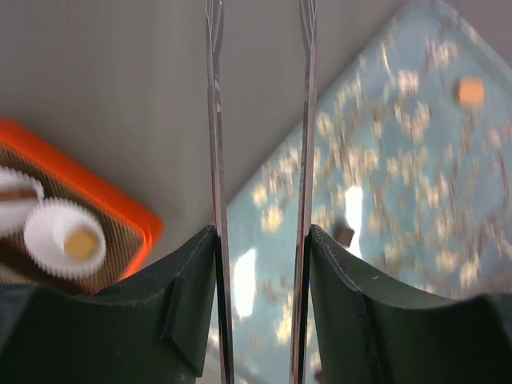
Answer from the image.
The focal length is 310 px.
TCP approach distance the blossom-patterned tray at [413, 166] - 16.4 cm
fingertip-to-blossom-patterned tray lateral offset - right 16.7 cm
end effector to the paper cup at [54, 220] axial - 8.8 cm
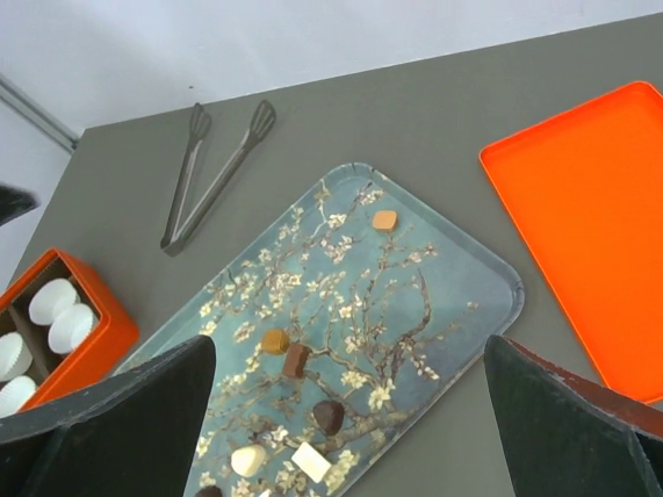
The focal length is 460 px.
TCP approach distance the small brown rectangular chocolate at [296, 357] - 17.2 cm
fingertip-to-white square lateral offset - left 4.7 cm
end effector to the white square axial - 7.0 cm
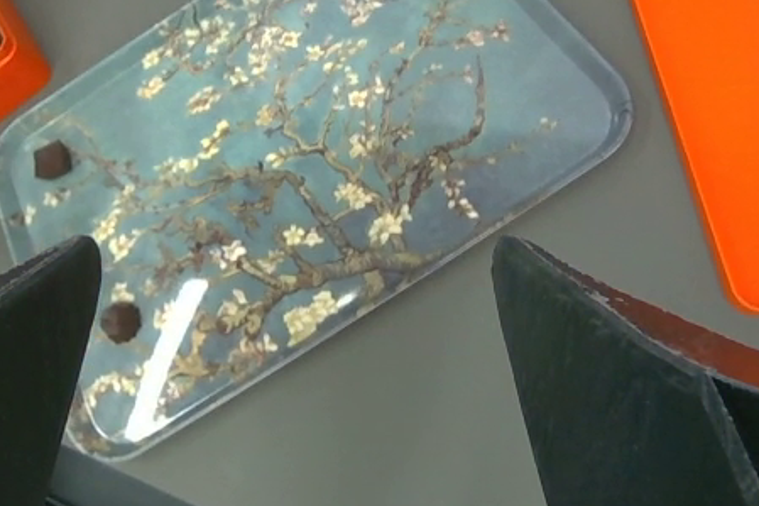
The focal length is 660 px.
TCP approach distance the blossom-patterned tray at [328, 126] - 25.9 cm
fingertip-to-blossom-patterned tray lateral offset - right 1.8 cm
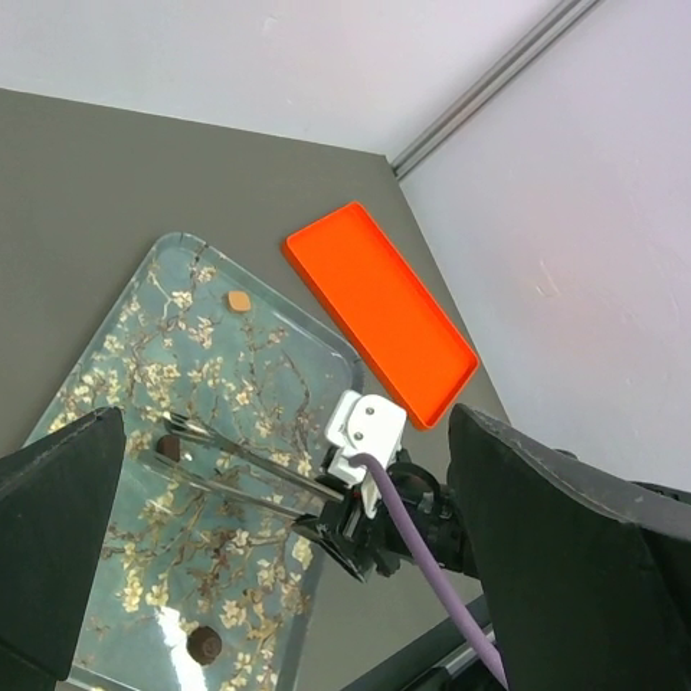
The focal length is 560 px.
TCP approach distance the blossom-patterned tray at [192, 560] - 9.6 cm
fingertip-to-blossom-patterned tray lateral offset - left 8.2 cm
